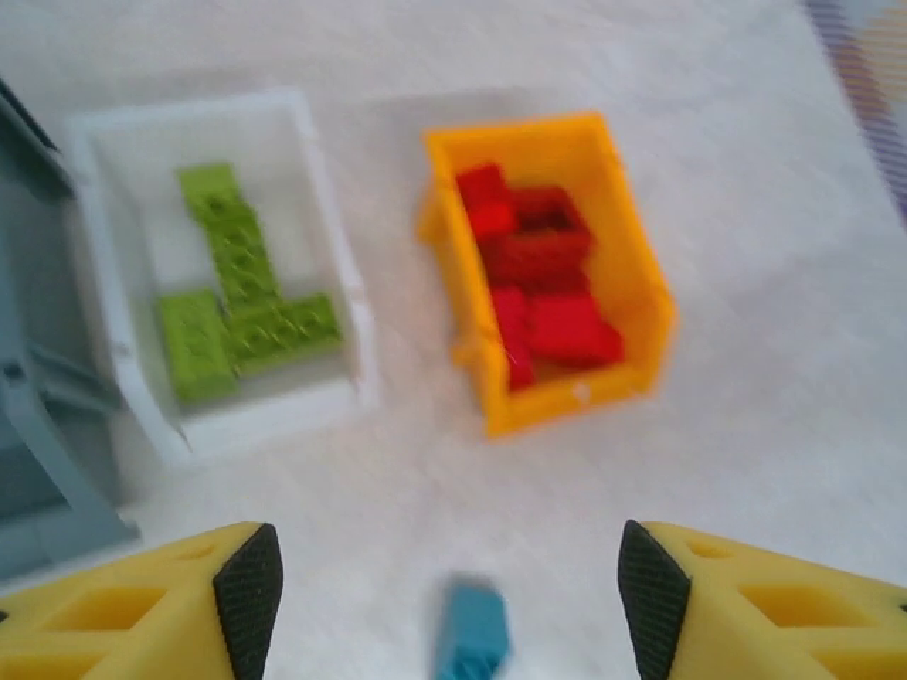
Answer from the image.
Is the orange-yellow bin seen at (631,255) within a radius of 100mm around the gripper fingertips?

nope

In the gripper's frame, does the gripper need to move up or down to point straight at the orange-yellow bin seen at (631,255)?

The gripper should go down.

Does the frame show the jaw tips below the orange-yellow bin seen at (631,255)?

Yep.

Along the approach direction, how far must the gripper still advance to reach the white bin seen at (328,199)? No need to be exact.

I'd say 23cm.

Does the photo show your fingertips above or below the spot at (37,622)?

In the photo, the fingertips are above the spot at (37,622).

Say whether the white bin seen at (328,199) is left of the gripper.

yep

